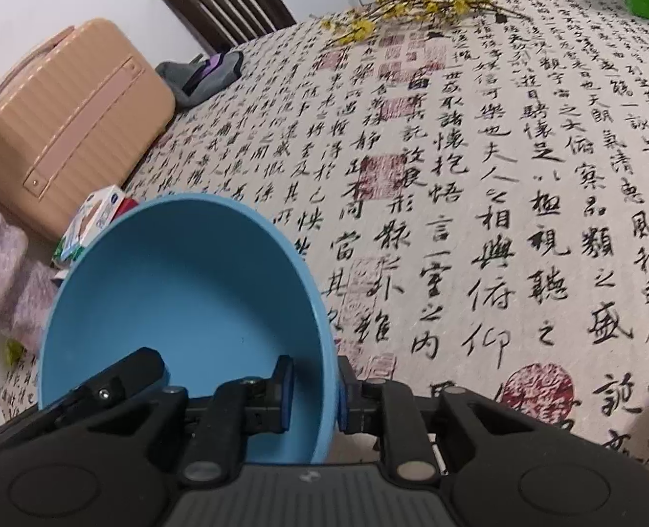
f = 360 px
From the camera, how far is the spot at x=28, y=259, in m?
Approx. 0.333 metres.
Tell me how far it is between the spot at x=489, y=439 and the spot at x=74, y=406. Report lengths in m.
Approx. 0.154 metres.
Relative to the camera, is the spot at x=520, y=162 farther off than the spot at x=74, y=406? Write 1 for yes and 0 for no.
1
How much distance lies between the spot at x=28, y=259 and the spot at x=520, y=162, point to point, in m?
Approx. 0.519 metres.
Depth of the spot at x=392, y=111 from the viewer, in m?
Approx. 0.330 metres.
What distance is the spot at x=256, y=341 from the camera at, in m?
Approx. 0.165 metres.
